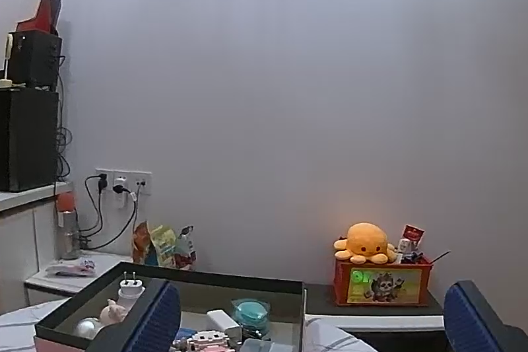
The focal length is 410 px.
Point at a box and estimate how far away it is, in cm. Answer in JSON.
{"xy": [359, 282], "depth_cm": 134.6}
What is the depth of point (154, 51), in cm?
144.5
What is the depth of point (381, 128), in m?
1.514
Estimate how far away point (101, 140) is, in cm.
147.3
